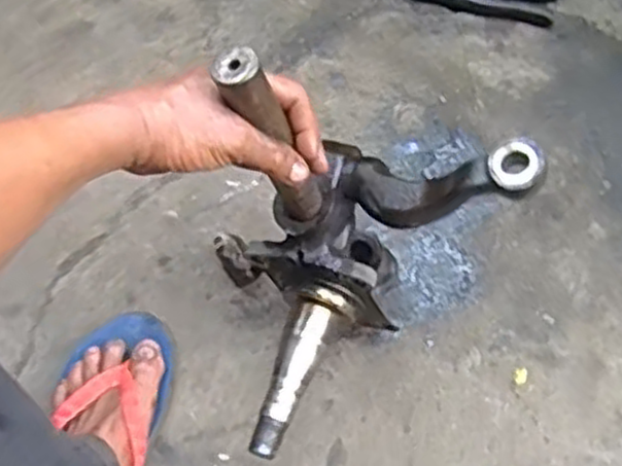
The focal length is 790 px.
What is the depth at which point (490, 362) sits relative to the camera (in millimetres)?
749

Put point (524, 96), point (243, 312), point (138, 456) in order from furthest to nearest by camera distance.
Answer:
point (524, 96), point (243, 312), point (138, 456)

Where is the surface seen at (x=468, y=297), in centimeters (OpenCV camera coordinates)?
(15.7, 6.5, 78.0)

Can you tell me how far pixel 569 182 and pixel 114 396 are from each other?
1.646 ft

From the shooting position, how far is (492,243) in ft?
2.635

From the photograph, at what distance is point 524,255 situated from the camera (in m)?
0.794

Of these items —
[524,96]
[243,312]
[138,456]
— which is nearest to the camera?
[138,456]

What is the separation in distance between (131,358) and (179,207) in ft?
0.599

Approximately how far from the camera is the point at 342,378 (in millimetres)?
755

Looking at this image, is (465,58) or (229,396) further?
(465,58)

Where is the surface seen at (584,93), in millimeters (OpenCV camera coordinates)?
(305, -155, 871)

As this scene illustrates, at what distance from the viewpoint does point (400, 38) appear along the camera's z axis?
3.012ft

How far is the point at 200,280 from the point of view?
0.809 m

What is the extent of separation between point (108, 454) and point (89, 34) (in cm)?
51.2

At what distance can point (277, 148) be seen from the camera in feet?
1.717

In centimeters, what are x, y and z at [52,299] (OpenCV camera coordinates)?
(-25.9, 6.8, 81.5)

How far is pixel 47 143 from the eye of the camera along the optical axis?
0.419 meters

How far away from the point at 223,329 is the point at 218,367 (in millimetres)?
39

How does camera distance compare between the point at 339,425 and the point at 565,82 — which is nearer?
the point at 339,425

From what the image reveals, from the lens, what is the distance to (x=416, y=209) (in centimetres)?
59.8

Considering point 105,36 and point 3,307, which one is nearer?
point 3,307

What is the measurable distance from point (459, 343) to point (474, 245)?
0.351 feet

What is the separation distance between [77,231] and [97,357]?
159mm
